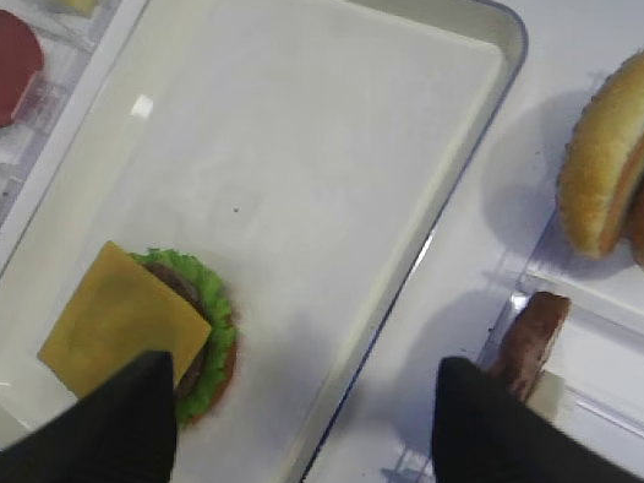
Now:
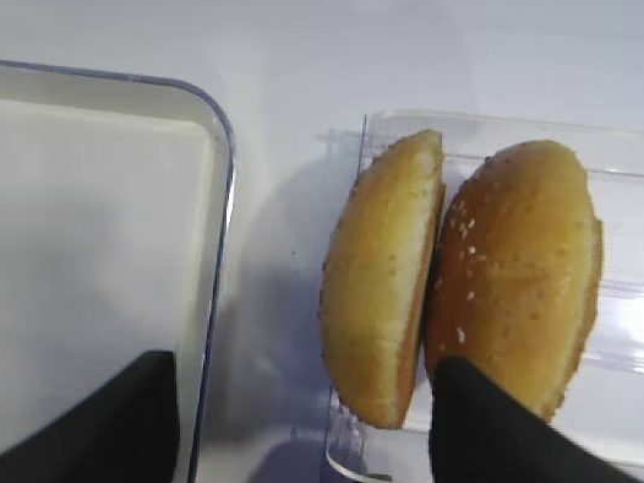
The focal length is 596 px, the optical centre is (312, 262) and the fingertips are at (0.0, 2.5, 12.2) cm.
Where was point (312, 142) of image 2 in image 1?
[582, 76]
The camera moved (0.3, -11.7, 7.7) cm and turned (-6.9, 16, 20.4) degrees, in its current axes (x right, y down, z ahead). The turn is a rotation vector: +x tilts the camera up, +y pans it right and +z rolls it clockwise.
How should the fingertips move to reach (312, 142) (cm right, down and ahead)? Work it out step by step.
Match in image 1: (582, 76)
Lens distortion: small
With the camera's turn undone = (582, 76) rotated by (6.9, -16, -20.4) degrees = (321, -44)
Parallax in y = -44 − 142 = -186 px
Pixels from centre = -44 − 262 = -306 px
Depth = (focal length × move down − pixels from centre × move ahead) ÷ parallax = (596 × (-11.7) − (-306) × 7.7) ÷ (-186) = (-6973.2 − (-2356.2)) ÷ (-186) = -4617 ÷ (-186) = 24.8 cm
Right of the camera = (x − centre x) × depth ÷ focal length = (312 − 312) × 24.8 ÷ 596 = 0.0 cm
Down from the camera = (y − centre y) × depth ÷ focal length = (142 − 262) × 24.8 ÷ 596 = -5.0 cm
Offset = (right, down, depth) − fingertips = (0.0, -5.0, 24.8) − (0.0, 2.5, 12.2) = (0.0, -7.5, 12.6) cm
Between the fingers? no
